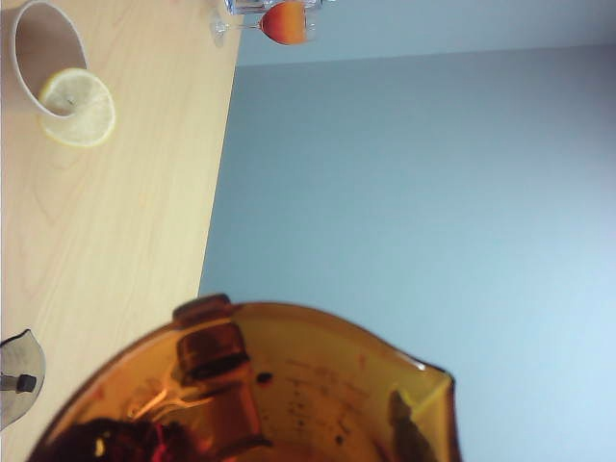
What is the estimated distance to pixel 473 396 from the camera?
150.7 cm

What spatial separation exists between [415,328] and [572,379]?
1.770ft

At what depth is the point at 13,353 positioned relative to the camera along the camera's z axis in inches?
12.33

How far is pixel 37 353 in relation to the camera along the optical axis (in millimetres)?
324

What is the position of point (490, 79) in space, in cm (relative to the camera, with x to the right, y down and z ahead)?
(88.5, -75.2, 220.3)

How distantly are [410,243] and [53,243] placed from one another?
5.023ft

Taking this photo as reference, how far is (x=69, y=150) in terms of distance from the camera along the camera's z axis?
1.457ft

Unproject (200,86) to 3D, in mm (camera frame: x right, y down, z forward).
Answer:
(-202, -257, 787)

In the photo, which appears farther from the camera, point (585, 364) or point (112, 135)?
point (585, 364)

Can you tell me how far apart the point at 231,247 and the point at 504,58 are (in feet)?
5.51

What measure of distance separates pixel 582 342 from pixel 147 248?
156.1cm

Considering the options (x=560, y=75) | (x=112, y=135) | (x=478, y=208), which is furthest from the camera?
(x=560, y=75)

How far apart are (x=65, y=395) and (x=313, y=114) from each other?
1961 millimetres

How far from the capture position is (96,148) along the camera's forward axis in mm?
488

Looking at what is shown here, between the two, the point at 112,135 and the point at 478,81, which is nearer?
the point at 112,135

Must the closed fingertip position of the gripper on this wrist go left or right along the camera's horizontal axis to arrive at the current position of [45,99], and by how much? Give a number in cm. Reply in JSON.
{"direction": "left", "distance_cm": 17.1}

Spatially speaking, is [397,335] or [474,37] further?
[474,37]

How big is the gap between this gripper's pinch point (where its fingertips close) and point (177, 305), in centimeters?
63.3

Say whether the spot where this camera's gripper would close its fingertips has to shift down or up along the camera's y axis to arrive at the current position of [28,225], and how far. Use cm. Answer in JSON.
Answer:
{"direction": "up", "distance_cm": 4.1}

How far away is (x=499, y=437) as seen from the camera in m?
1.44

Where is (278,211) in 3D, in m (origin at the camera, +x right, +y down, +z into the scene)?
(-0.157, -0.082, 1.960)

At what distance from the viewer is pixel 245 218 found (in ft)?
6.43

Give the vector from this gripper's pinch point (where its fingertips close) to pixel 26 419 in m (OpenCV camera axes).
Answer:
(-0.245, 0.130, 0.290)

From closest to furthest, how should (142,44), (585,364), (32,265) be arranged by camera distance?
(32,265), (142,44), (585,364)

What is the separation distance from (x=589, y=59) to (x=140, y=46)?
2.35 meters

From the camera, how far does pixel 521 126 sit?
6.690 ft

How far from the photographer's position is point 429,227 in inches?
72.12
